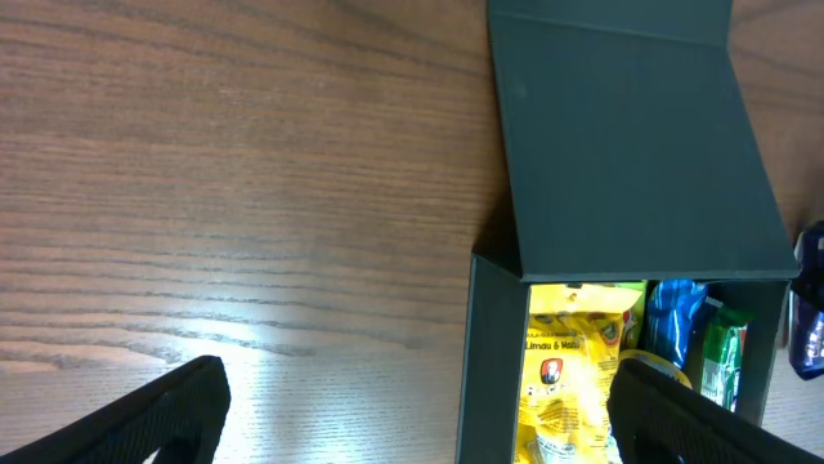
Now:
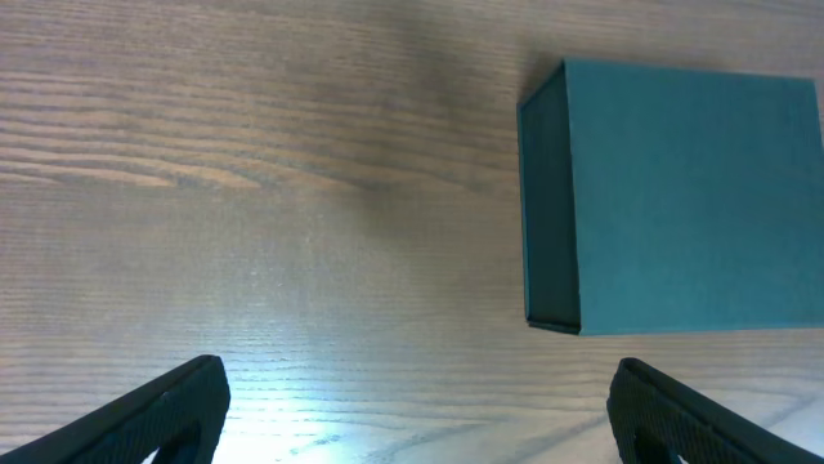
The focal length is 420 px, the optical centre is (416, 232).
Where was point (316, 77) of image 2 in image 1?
[230, 228]
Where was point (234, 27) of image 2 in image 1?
[116, 164]
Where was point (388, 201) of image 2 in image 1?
[320, 366]
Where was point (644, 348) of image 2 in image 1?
out of view
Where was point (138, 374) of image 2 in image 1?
out of view
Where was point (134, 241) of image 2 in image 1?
[25, 433]
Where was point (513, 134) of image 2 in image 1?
[468, 281]
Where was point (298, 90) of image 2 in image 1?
[208, 245]
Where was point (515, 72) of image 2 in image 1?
[479, 206]
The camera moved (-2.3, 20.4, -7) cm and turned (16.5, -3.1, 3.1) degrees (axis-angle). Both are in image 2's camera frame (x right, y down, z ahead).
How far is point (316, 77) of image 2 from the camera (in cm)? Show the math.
In image 1: (230, 228)
Lens distortion: small
Without the rotation = (230, 228) rotated by (-16.5, 3.1, -3.1) degrees = (253, 361)
Shift in y = 361 − 77 = 284 px
Pixels from centre = 361 − 232 = 129 px
Depth = (focal length × move down − pixels from centre × move ahead) ÷ shift = (420 × 20.4 − 129 × (-7)) ÷ 284 = (8568 − (-903)) ÷ 284 = 9471 ÷ 284 = 33.3 cm
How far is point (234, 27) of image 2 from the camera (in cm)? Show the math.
In image 1: (116, 164)
Lens distortion: small
Without the rotation = (116, 164) rotated by (-16.5, 3.1, -3.1) degrees = (149, 301)
Shift in y = 301 − 27 = 274 px
Pixels from centre = 301 − 232 = 69 px
Depth = (focal length × move down − pixels from centre × move ahead) ÷ shift = (420 × 20.4 − 69 × (-7)) ÷ 274 = (8568 − (-483)) ÷ 274 = 9051 ÷ 274 = 33.0 cm
